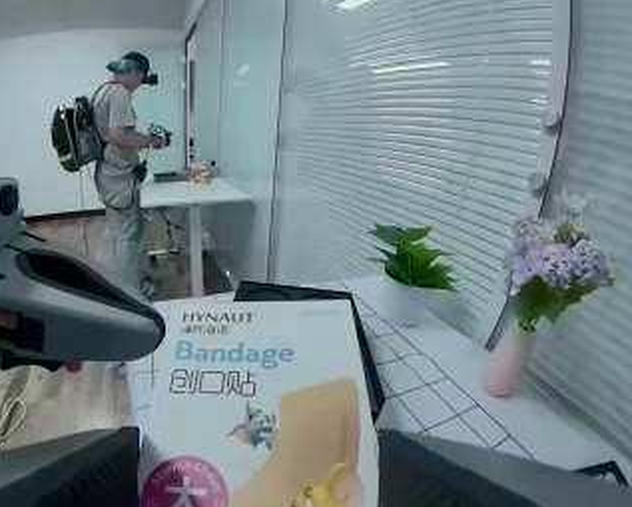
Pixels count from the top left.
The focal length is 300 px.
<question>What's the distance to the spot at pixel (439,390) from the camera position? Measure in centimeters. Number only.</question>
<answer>45.2</answer>
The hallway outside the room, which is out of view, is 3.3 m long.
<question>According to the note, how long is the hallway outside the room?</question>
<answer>3.3 m</answer>
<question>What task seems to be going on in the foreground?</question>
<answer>A gripper seems to be handling a box of bandages at a table.</answer>
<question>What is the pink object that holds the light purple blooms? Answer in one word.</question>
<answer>Vase</answer>
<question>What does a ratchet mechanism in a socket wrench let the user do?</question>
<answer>It lets the user keep turning a fastener in one direction by swinging the handle back and forth without removing the socket.</answer>
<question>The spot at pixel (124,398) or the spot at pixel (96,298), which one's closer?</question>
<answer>spot at pixel (96,298)</answer>
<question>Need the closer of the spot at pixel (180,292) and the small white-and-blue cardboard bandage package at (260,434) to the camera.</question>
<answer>small white-and-blue cardboard bandage package at (260,434)</answer>
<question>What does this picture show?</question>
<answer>A gripper's view of a box of bandages above a white table with a potted plant and a vase of flowers, while a person wearing a backpack stands at another table in the background.</answer>
